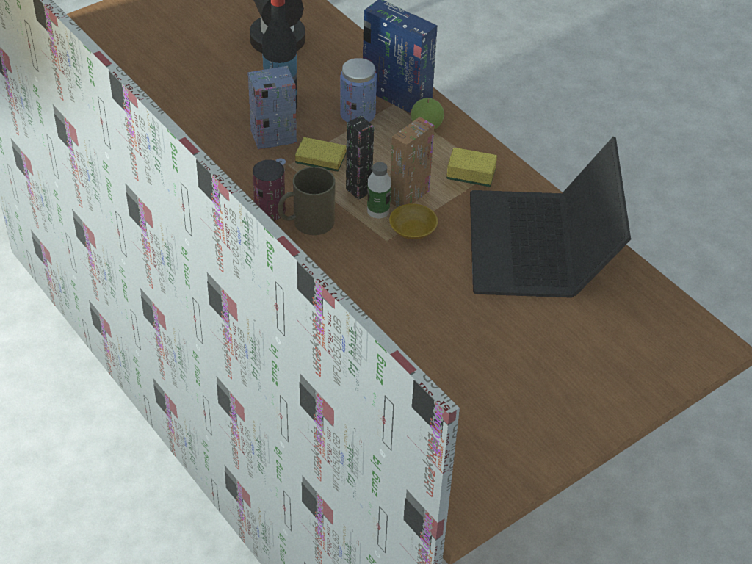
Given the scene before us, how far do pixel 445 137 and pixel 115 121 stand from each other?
81.4cm

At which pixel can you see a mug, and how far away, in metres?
[311,201], 2.798 metres

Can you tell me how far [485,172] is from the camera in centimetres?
295.8

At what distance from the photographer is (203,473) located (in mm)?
3170

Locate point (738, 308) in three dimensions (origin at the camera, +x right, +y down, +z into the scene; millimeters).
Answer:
(983, 73, 3699)

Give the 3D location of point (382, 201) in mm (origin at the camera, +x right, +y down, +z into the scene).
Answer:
(15, -169, 2874)

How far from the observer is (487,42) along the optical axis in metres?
4.50

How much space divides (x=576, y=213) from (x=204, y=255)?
0.82 meters

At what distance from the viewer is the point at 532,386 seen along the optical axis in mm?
2599

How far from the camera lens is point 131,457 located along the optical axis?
3.30 meters

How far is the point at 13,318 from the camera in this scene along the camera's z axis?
3.61 metres

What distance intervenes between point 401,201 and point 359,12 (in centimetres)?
184.9

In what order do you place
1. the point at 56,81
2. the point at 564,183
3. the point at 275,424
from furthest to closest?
1. the point at 564,183
2. the point at 56,81
3. the point at 275,424

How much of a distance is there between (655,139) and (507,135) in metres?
0.45

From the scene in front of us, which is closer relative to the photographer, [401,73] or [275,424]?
[275,424]

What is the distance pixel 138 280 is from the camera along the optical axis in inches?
115.63

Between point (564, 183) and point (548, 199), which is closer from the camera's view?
point (548, 199)

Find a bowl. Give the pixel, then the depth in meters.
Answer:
(413, 221), 2.898 meters

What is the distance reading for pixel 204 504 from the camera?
3218mm
